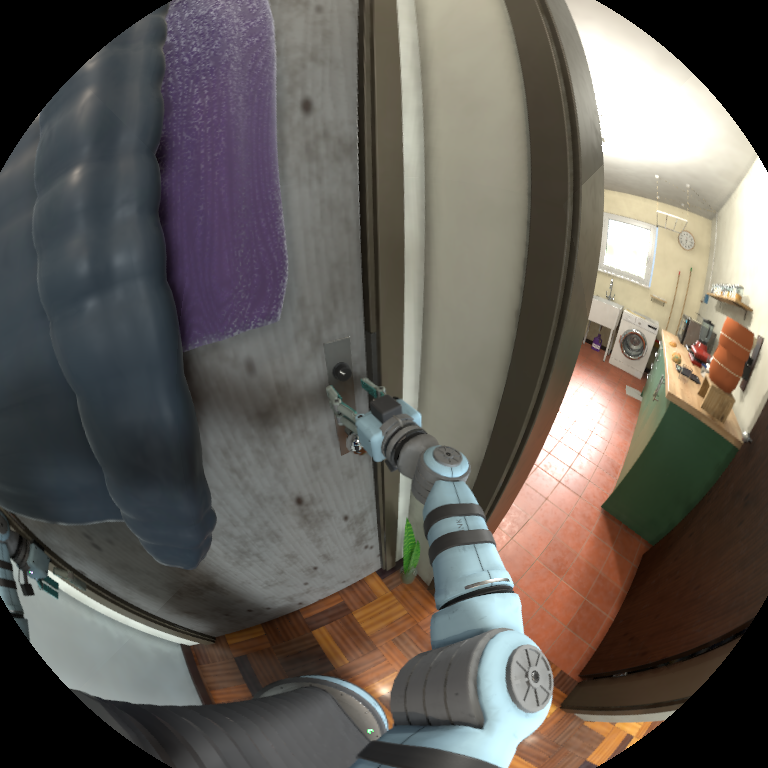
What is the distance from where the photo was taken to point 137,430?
157 millimetres

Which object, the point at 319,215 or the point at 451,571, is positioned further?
the point at 319,215

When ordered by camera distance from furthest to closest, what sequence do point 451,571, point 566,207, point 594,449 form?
point 594,449 > point 566,207 > point 451,571

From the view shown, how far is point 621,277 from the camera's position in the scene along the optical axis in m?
2.655

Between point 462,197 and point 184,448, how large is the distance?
1.614ft

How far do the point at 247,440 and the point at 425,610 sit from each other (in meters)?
1.147

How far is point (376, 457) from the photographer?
352 millimetres

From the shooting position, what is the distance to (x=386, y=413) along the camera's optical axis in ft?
1.120

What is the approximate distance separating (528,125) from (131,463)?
0.592 m

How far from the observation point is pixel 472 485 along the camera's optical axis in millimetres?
543

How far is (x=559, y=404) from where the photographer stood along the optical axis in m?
0.433

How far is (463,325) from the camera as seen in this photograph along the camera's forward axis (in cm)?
43.6

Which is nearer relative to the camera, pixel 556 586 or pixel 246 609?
pixel 246 609

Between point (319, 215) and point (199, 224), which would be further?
point (319, 215)

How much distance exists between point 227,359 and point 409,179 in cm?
42.1

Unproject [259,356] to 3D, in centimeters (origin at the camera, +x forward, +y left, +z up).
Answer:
(37.6, 19.2, 4.2)

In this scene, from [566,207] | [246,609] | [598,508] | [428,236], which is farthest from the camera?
[598,508]

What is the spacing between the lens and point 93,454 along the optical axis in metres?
0.147

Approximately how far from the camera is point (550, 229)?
0.768 feet

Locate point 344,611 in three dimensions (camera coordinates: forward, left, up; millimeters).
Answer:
(898, 183, -1056)

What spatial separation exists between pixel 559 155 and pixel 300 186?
343 mm

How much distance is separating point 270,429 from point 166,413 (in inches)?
10.81

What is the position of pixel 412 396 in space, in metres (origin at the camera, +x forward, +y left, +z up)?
(0.608, -0.066, -0.029)
